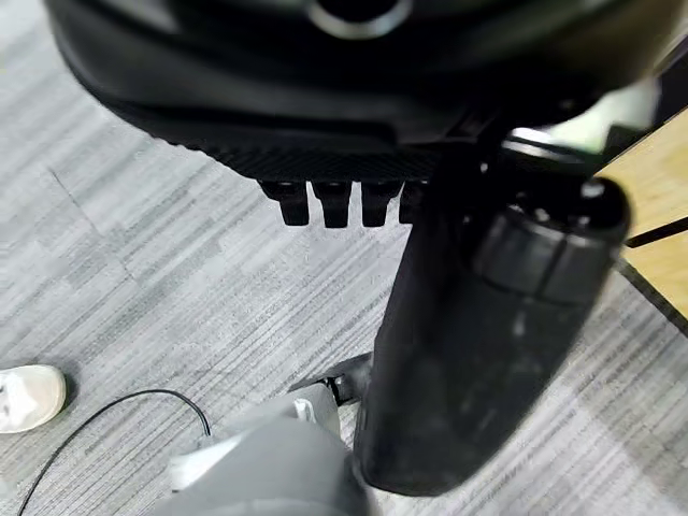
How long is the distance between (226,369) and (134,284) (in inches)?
9.58

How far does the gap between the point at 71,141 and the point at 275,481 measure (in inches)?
33.91

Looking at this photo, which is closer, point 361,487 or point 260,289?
point 361,487

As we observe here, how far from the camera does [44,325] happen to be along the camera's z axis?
2.016ft

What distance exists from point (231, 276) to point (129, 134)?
384mm

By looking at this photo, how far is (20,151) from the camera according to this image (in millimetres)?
687

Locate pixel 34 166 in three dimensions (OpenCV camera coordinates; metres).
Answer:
(-0.685, -0.221, 0.679)

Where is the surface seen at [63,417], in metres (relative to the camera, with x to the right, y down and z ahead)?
(-0.531, 0.264, 0.580)

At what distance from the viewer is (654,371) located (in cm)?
55.6

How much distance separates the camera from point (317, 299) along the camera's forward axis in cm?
60.1

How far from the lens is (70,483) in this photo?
559mm

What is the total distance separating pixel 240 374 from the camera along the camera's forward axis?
582 mm

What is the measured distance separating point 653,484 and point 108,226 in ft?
3.55

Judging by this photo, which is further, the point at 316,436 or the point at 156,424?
the point at 156,424

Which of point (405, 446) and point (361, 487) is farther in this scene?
point (361, 487)

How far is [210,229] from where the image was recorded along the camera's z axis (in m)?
0.63

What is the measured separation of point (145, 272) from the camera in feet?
2.04
